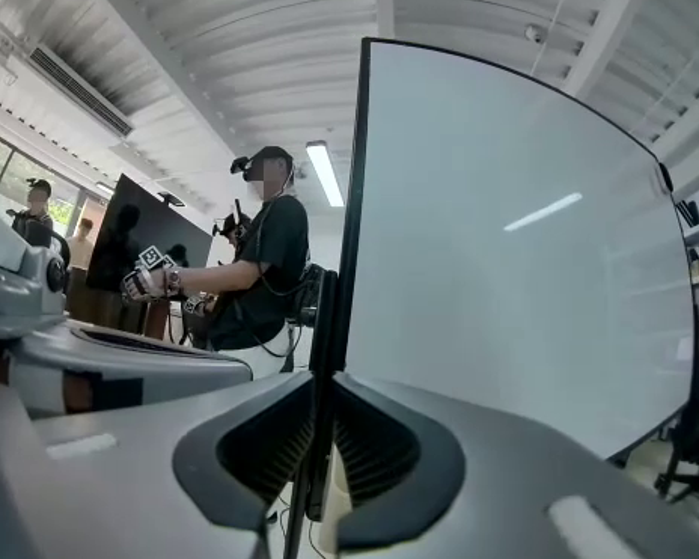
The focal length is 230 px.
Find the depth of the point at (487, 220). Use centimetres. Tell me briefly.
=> The point at (487, 220) lies at roughly 29.8 cm from the camera.
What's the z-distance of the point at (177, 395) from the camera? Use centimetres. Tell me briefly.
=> The camera sees the point at (177, 395) at a depth of 7.6 cm.
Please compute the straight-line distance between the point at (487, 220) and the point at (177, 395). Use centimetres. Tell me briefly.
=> From the point at (487, 220) to the point at (177, 395) it is 37.6 cm.
